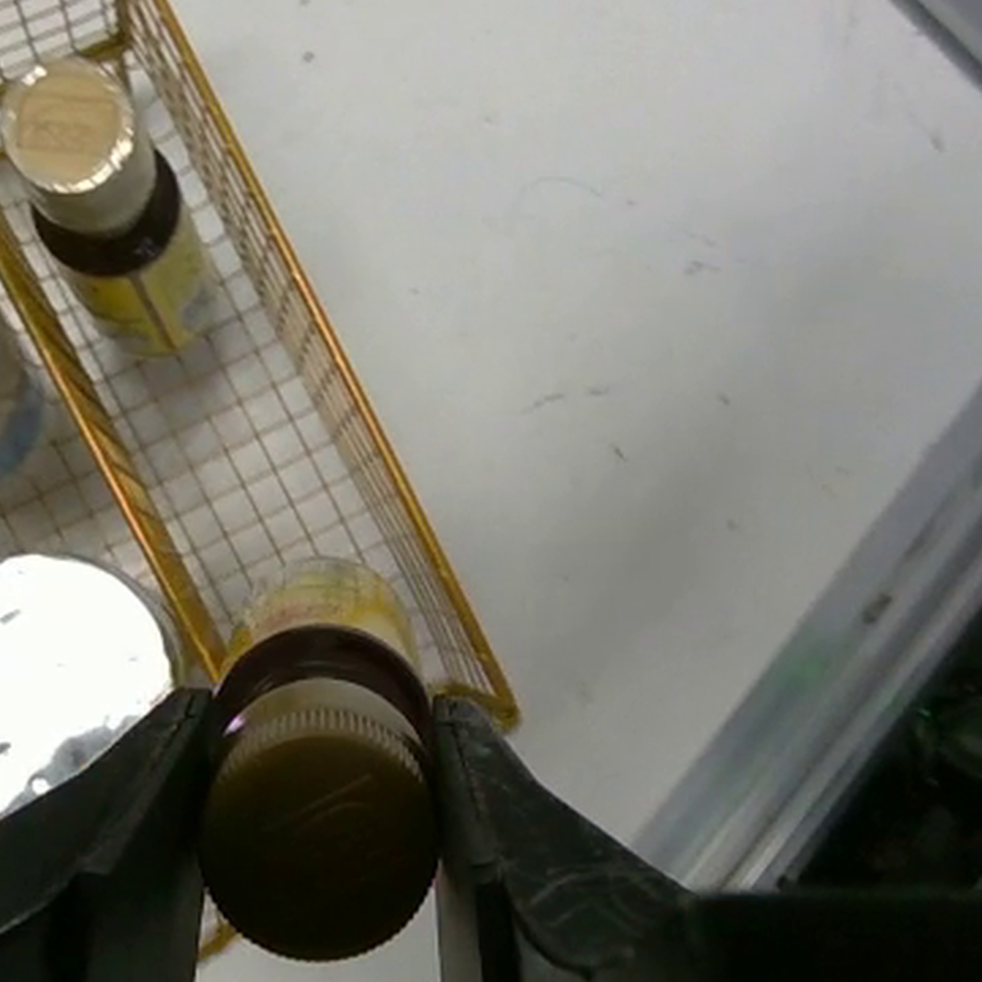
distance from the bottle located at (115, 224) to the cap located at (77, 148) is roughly 3cm
